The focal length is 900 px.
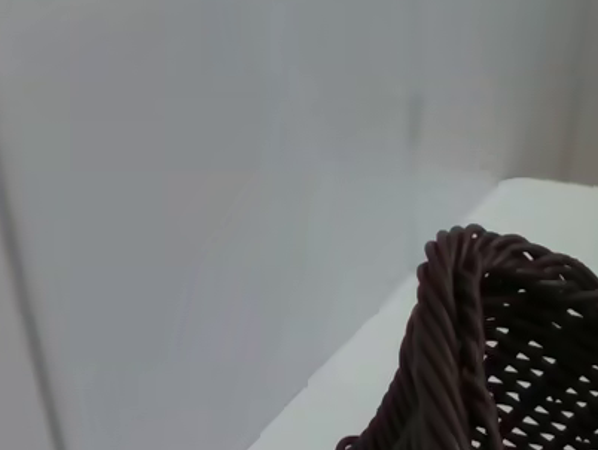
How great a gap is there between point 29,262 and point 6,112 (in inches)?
2.83

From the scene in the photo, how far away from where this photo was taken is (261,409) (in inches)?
24.82

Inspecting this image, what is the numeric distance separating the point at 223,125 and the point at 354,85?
0.155m

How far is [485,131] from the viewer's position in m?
0.891

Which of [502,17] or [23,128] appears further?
[502,17]

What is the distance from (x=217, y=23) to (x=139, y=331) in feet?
0.576

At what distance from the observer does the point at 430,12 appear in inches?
28.64

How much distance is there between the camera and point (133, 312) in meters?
0.487

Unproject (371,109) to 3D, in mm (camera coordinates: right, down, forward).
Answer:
(54, -86, 682)

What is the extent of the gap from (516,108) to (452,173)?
152 millimetres

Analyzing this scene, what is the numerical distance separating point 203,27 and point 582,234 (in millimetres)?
471

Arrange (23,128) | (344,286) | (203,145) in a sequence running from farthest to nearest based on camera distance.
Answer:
(344,286) → (203,145) → (23,128)

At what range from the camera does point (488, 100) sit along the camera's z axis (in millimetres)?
880

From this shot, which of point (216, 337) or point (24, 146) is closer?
point (24, 146)

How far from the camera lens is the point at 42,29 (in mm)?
394

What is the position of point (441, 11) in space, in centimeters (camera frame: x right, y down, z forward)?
(11.3, -17.1, 74.3)

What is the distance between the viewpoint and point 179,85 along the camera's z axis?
48.4 centimetres

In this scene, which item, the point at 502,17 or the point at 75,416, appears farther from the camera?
the point at 502,17

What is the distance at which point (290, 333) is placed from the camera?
645 mm

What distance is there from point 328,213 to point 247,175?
115 mm

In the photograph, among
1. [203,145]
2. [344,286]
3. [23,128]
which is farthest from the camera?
[344,286]

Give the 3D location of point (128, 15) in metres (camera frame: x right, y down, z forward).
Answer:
(-0.083, -0.101, 0.439)

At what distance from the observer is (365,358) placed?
702mm
